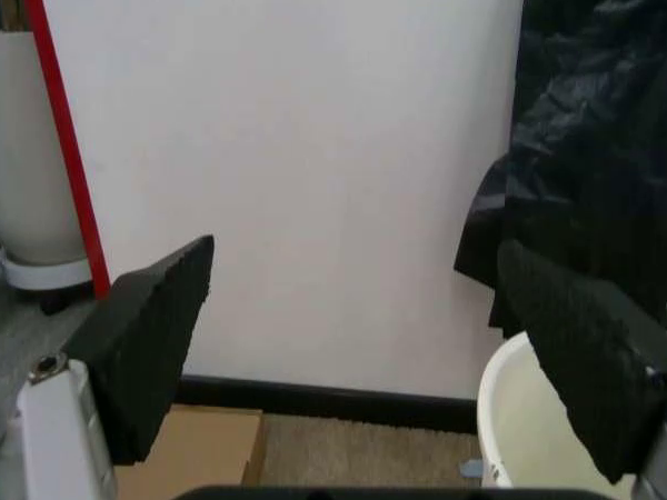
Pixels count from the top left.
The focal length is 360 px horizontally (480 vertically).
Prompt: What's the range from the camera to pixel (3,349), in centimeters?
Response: 73.6 cm.

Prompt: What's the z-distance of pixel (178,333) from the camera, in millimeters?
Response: 98 mm.

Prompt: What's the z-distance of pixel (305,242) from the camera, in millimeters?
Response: 489 mm.

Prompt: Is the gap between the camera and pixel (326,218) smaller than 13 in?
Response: No.

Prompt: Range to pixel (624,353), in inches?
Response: 3.0 in.

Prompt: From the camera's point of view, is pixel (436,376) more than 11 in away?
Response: Yes.

